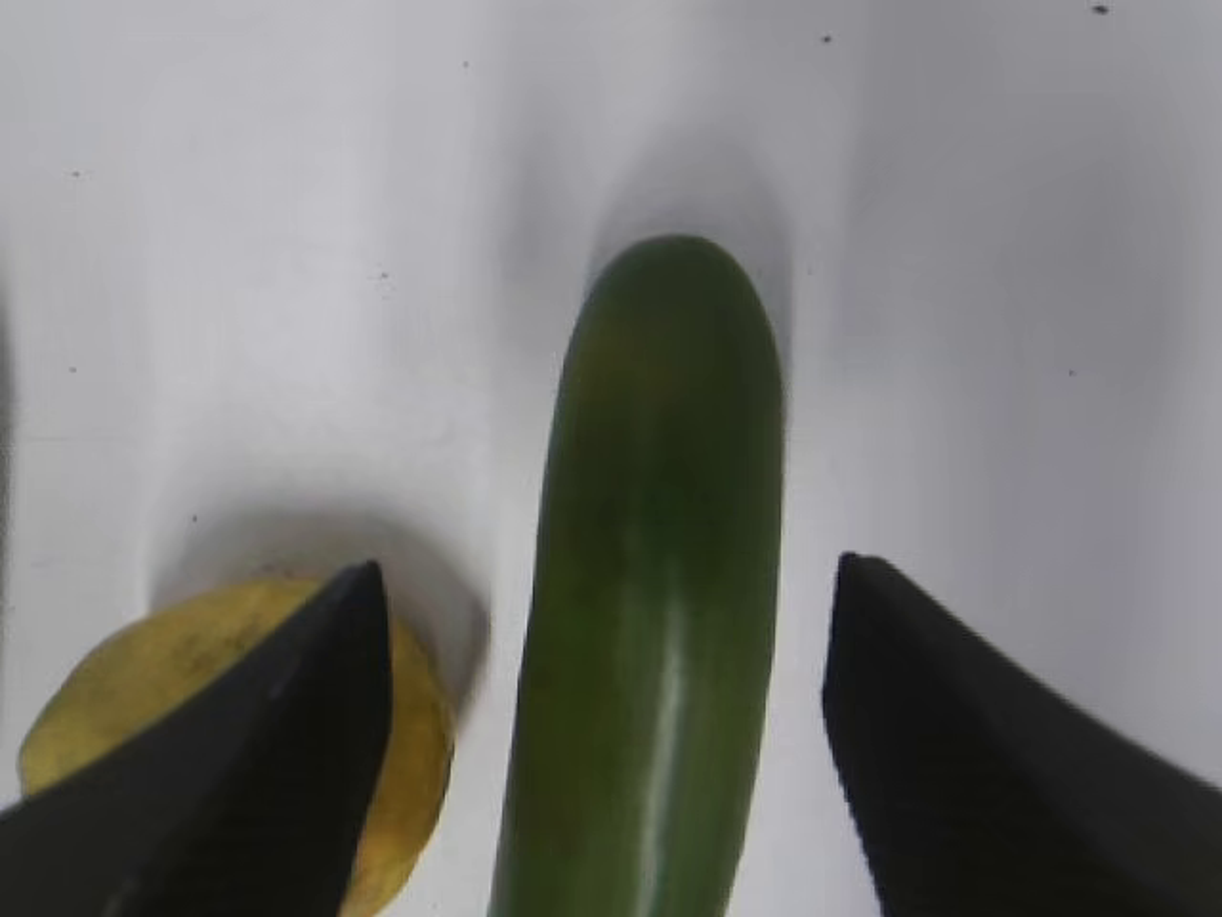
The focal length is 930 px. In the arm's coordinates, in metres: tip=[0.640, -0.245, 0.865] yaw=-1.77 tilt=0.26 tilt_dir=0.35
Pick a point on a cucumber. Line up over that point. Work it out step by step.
Cucumber: at (646, 658)
Spot straight below the gripper: (626, 551)
Offset right in the picture: about 0.003 m
Offset up in the picture: about -0.017 m
Picture right, in the arm's axes = (cos(yaw), sin(yaw)) = (cos(-1.77), sin(-1.77)) = (-0.198, -0.980)
Picture up, in the arm's axes = (-sin(yaw), cos(yaw)) = (0.980, -0.198)
Move = offset right * picture right + offset up * picture up = 0.003 * (-0.198, -0.980) + (-0.017) * (0.980, -0.198) = (-0.017, 0.000) m
Target = tip + move = (0.640, -0.245) + (-0.017, 0.000) = (0.623, -0.245) m
Length of the move = sqrt((-0.017)^2 + 0.000^2) = 0.017 m
Already lined up (within 0.02 m)? 0.017 < 0.02, so yes
